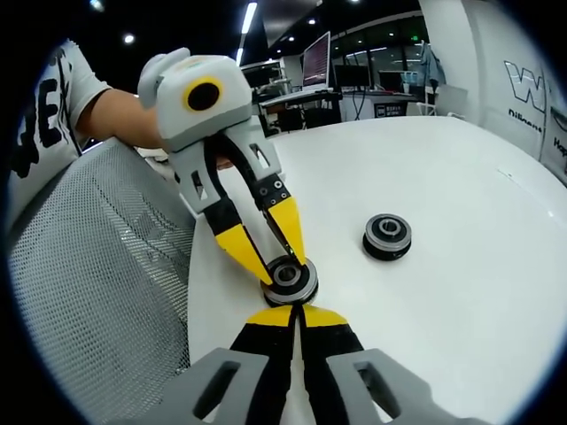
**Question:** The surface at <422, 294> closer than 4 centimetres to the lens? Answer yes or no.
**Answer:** no

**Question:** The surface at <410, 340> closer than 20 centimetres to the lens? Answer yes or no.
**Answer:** yes

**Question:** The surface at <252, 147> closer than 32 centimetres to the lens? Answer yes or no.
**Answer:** yes

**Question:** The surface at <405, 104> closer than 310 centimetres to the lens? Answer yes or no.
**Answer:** yes

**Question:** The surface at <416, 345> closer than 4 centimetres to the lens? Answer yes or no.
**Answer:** no

